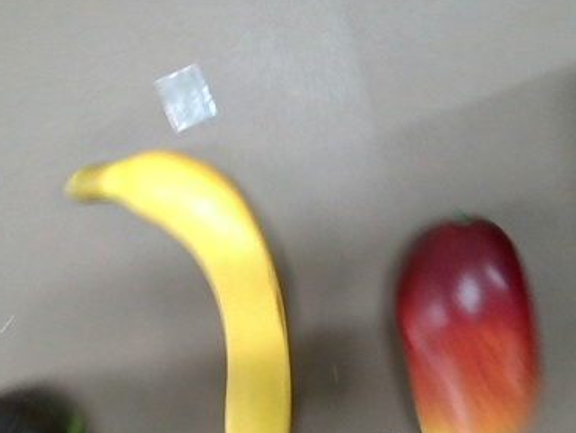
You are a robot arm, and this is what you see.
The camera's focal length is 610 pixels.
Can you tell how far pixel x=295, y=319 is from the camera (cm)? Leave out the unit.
33.3

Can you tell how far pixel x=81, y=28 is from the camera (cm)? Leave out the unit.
31.3

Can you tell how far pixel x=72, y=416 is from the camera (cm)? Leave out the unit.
32.8

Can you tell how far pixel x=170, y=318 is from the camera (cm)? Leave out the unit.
33.0

